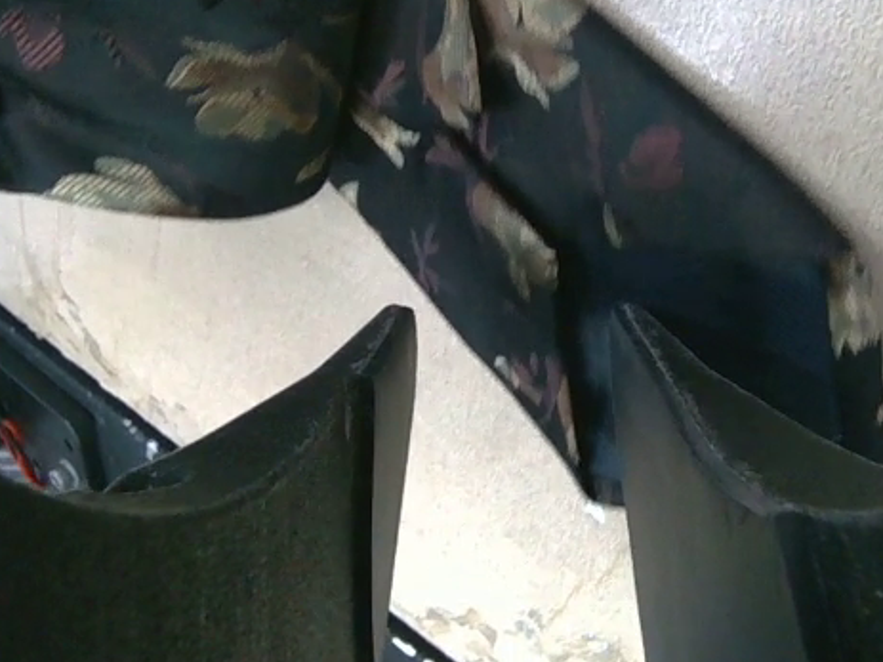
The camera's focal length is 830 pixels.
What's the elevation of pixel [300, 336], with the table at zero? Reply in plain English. Measured up from the table, pixel [300, 336] is at 0.0 cm.
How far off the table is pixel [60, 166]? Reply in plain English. Measured up from the table, pixel [60, 166] is at 5.6 cm.
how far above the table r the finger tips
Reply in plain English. The tool tip's height over the table is 1.8 cm.
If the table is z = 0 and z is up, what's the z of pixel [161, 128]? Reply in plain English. Measured up from the table, pixel [161, 128] is at 4.5 cm.
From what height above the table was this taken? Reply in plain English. The camera is 11.8 cm above the table.
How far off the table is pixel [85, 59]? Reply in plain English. Relative to the table, the height of pixel [85, 59] is 5.4 cm.
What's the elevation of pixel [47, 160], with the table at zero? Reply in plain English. Relative to the table, the height of pixel [47, 160] is 5.8 cm.
